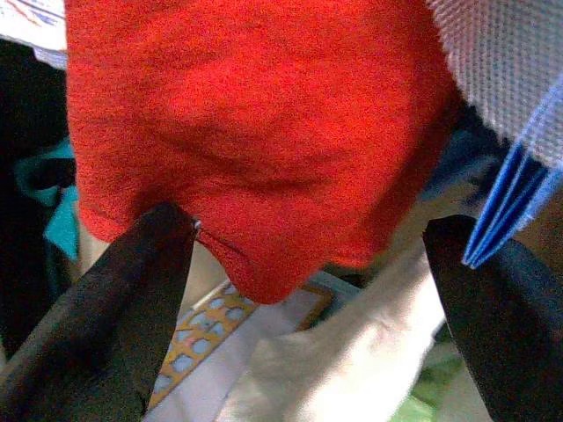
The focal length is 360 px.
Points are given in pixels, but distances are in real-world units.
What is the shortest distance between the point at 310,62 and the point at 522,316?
0.061 meters

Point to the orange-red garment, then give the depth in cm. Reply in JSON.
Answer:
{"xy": [254, 131], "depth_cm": 7.9}

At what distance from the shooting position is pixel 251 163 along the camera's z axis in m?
0.086

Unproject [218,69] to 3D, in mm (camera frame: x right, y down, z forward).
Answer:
(-12, -28, 71)

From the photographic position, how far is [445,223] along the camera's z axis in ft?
0.277

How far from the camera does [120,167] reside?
0.278 feet

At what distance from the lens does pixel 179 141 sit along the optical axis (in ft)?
0.269

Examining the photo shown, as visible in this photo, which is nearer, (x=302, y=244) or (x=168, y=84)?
(x=168, y=84)

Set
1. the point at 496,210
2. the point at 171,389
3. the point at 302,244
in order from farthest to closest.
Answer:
the point at 171,389 → the point at 302,244 → the point at 496,210

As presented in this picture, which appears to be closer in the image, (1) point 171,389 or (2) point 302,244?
(2) point 302,244

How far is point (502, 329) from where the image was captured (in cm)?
6.7

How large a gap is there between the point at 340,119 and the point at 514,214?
0.038 m

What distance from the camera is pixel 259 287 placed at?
0.114 m

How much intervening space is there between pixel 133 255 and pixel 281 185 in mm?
39

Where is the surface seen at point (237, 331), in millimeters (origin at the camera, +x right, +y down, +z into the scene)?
(-68, 195, 569)

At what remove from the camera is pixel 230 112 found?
0.075 metres

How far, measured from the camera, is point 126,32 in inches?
2.69
